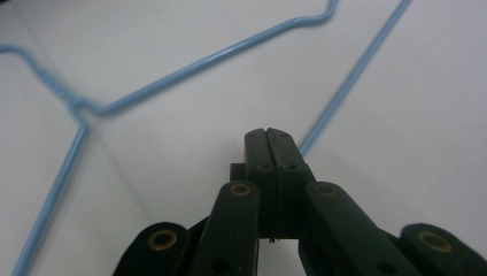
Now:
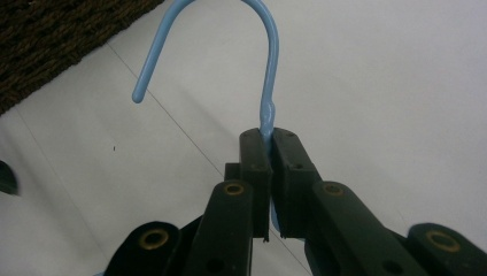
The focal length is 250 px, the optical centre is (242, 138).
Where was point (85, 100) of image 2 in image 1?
out of view
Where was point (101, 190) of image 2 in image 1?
out of view
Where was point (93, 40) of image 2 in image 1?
out of view
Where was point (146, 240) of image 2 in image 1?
on the gripper
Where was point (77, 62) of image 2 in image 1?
out of view
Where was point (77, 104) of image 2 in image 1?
out of view
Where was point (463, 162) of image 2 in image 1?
[451, 184]
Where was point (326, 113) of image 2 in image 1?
[279, 106]
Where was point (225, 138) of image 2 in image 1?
[141, 132]
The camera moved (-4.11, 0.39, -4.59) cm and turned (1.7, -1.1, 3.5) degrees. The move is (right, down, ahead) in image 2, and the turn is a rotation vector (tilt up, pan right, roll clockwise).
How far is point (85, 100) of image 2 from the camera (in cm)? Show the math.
Same point in image 1: out of view, so can't triangulate
Depth: about 20.5 cm
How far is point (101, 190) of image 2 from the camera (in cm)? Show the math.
Same point in image 1: out of view, so can't triangulate
Depth: about 17.8 cm
